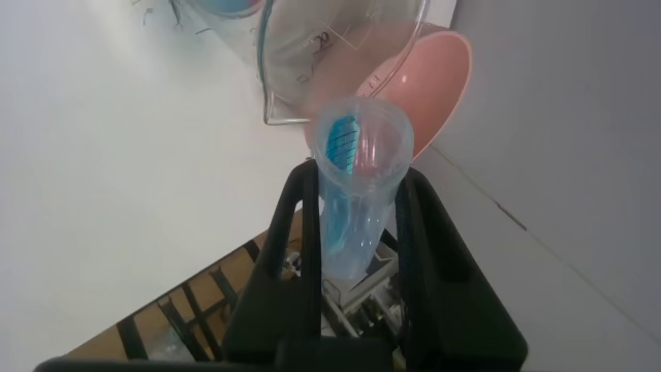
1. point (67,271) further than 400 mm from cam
no
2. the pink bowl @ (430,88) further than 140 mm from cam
yes
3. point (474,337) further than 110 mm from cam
no
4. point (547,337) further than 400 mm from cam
yes
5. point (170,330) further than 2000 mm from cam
no
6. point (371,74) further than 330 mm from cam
no
